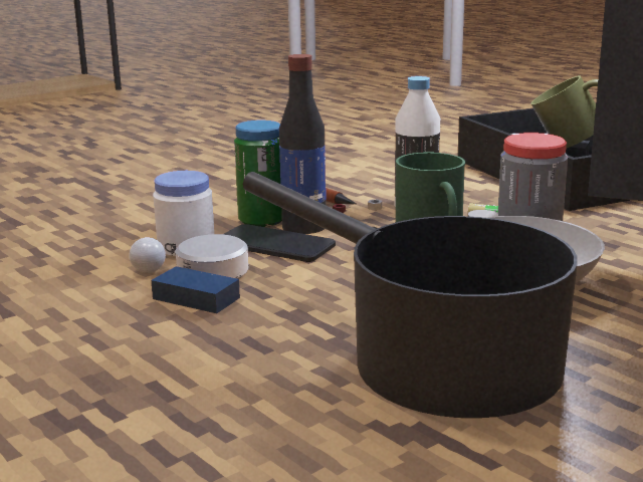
How far into the scene is the bottle at x=301, y=144, counting from the camera? Answer: 117.2 centimetres
How far into the scene is the can at x=214, y=255, counting from the camera? Answer: 105.1 centimetres
How far into the scene is the jar at x=532, y=176, counting from the camera? Answer: 109.7 centimetres
How far into the scene is the phone at x=282, y=242, counting from the camera? Answer: 116.4 centimetres
How far into the scene is the point at x=382, y=419, counting from the camera? Answer: 77.9 centimetres
